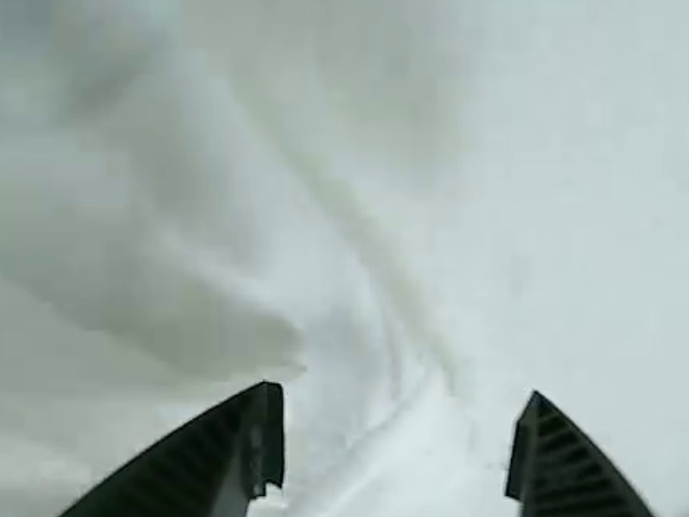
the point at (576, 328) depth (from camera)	17.3 centimetres.
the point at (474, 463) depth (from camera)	17.9 centimetres.
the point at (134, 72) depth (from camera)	15.0 centimetres.
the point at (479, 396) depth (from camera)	17.5 centimetres.
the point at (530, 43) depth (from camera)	15.6 centimetres.
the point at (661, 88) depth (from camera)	16.1 centimetres.
